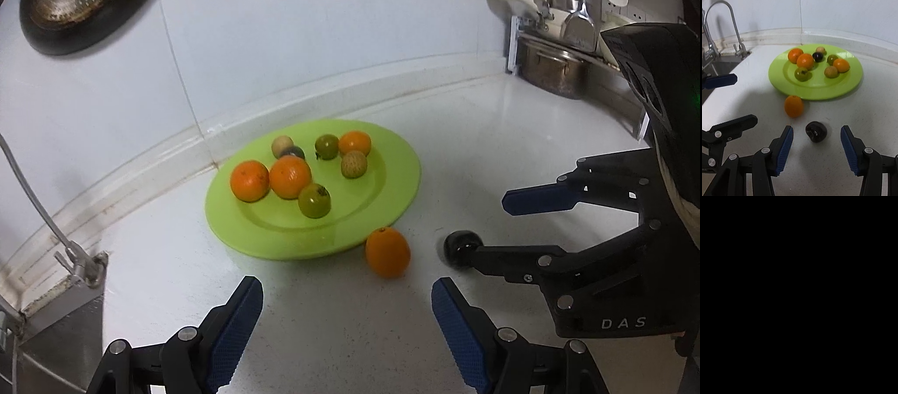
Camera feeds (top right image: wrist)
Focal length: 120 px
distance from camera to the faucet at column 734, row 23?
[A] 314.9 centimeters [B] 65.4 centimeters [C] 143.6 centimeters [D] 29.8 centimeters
D
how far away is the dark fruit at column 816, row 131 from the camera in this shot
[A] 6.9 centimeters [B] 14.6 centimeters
B
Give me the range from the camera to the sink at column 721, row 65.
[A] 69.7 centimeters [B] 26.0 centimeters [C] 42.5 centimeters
C
